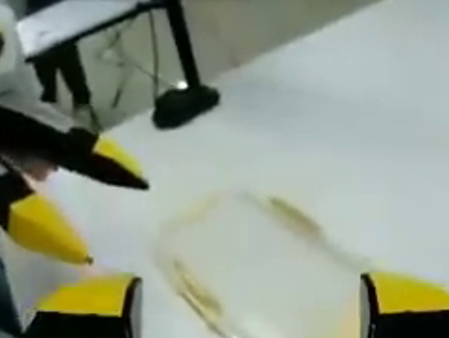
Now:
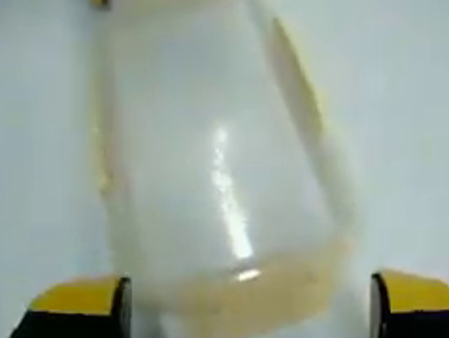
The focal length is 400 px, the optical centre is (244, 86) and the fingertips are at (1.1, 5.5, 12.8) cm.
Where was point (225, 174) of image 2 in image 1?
[287, 293]
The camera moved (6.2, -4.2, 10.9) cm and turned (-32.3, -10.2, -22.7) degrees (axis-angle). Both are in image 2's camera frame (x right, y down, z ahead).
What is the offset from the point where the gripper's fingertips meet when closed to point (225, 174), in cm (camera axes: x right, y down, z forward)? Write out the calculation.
Same point in image 1: (287, 293)
Lens distortion: too large to triangulate
Estimated depth ~ 18.7 cm
Right of the camera = (x - centre x) * depth / focal length = (225 - 244) * 18.7 / 400 = -0.9 cm
Down from the camera = (y - centre y) * depth / focal length = (174 - 86) * 18.7 / 400 = 4.1 cm
From the fingertips = (right, down, depth) - fingertips = (-0.9, 4.1, 18.7) - (1.1, 5.5, 12.8) = (-2.0, -1.4, 5.9) cm
If I closed now, would that point be between the fingertips? no
